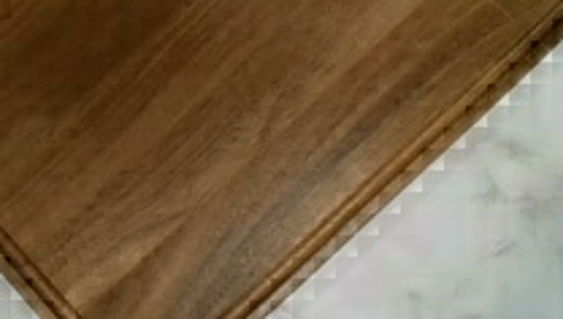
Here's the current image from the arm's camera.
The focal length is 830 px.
Q1. From this vantage point, how far off is the dark walnut tray at pixel 209,93? [inches] Leave out the unit.
A1. 17.6

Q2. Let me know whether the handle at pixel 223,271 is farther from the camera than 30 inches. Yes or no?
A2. Not found

